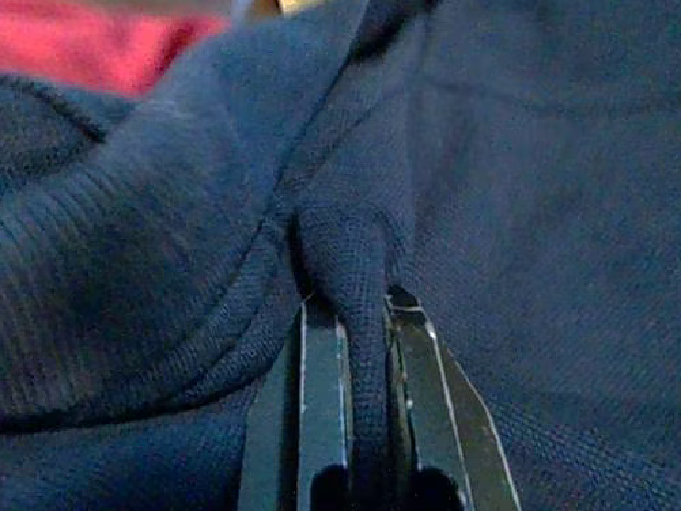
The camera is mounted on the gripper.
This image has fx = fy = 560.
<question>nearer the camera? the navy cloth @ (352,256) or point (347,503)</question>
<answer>point (347,503)</answer>
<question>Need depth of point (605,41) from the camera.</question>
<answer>13.2 centimeters</answer>
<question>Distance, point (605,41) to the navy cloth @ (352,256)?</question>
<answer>9.0 centimeters</answer>
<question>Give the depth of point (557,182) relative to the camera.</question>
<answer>12.4 centimeters</answer>
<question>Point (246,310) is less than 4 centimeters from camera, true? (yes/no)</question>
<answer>no</answer>
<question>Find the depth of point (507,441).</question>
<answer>9.1 centimeters</answer>
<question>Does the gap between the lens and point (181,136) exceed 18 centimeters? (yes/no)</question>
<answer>no</answer>
